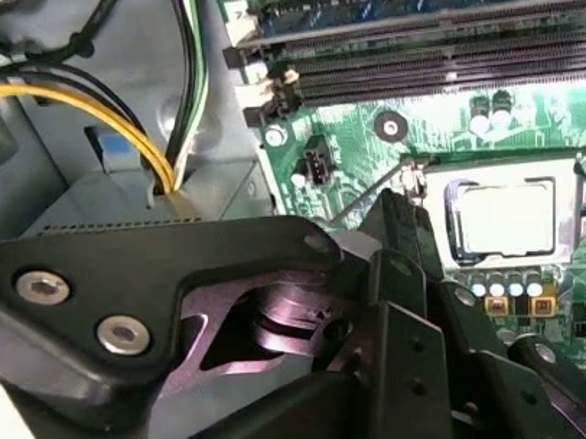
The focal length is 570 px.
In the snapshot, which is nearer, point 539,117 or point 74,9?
point 539,117

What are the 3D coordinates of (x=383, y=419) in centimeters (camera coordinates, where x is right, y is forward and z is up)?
(1.2, 7.1, -2.6)

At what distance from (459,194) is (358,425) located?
143 mm

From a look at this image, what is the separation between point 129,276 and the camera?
84 mm

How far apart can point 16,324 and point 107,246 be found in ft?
0.07

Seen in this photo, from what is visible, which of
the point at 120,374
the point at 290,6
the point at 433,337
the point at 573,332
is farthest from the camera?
the point at 573,332

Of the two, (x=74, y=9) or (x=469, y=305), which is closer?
(x=469, y=305)

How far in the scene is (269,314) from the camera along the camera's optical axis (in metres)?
0.11

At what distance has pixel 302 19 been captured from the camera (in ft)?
0.55

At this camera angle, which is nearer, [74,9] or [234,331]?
[234,331]

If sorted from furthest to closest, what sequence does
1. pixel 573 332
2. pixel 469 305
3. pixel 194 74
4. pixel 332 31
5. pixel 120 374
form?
pixel 573 332 → pixel 194 74 → pixel 332 31 → pixel 469 305 → pixel 120 374

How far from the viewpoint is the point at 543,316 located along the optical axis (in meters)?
0.22

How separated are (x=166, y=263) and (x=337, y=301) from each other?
37mm

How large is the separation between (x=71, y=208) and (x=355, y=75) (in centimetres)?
13.0

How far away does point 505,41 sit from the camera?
0.558ft

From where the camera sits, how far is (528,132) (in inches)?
7.42

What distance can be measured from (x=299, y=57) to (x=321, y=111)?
0.02 m

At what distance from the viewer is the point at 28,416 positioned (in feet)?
0.23

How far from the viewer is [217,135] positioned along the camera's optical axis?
0.24 metres

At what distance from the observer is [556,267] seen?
8.52 inches

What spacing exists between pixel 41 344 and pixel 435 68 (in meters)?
0.15

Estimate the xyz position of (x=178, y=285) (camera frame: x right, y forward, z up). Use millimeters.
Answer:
(-17, 86, -10)

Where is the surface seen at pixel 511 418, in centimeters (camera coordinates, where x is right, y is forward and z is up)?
(3.3, 8.2, -3.0)
